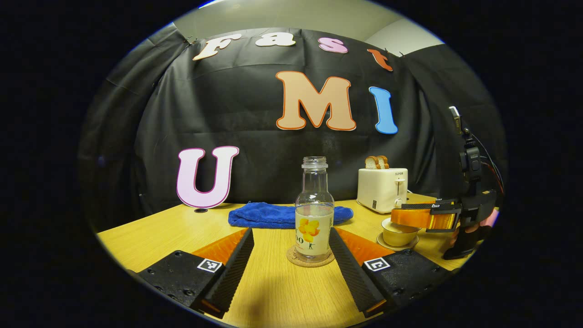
range to the coaster located at x=311, y=263 = 187 mm.
point x=209, y=171 distance to camera = 587 mm.
point x=202, y=71 depth value = 550 mm.
spatial distance the coaster located at x=311, y=263 to point x=356, y=94 = 827 mm.
depth of point x=324, y=76 = 607 mm.
point x=187, y=101 depth value = 555 mm.
direct distance point x=324, y=76–point x=187, y=101 = 735 mm.
camera range to point x=229, y=118 = 589 mm.
